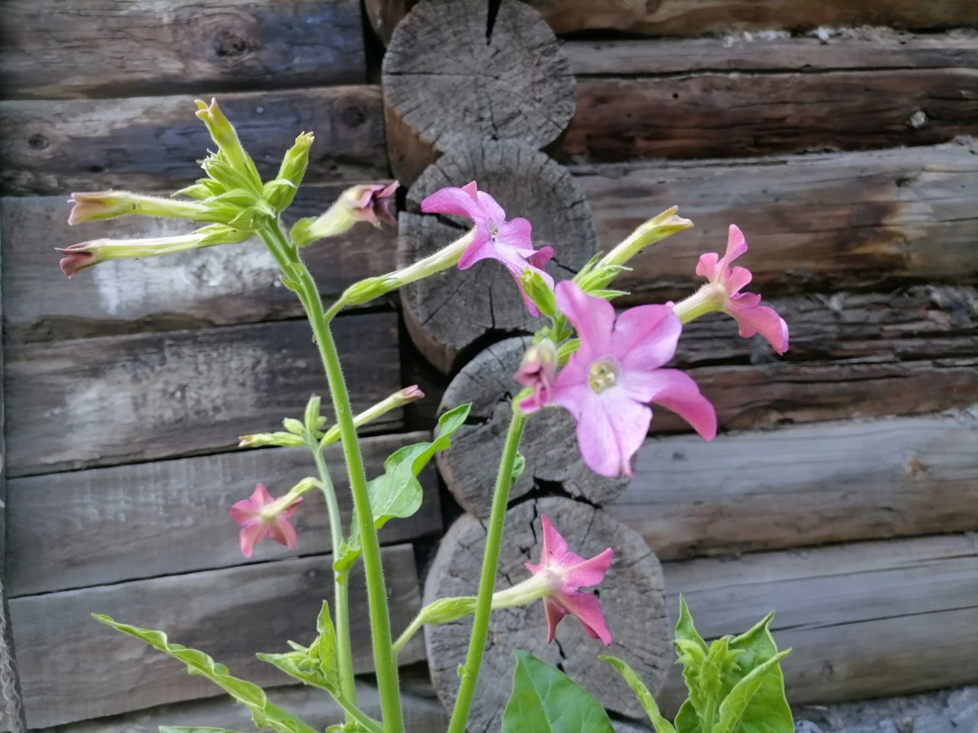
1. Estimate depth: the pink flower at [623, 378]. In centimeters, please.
32.7 centimeters, roughly.
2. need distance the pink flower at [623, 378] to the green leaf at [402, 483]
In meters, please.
roughly 0.130 meters
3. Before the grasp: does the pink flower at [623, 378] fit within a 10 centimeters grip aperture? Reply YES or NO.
YES
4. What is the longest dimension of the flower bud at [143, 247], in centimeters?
I'd say 6.9 centimeters.
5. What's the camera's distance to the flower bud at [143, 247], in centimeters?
The camera is 38.4 centimeters from the flower bud at [143, 247].
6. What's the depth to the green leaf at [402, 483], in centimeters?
Roughly 42.1 centimeters from the viewpoint.
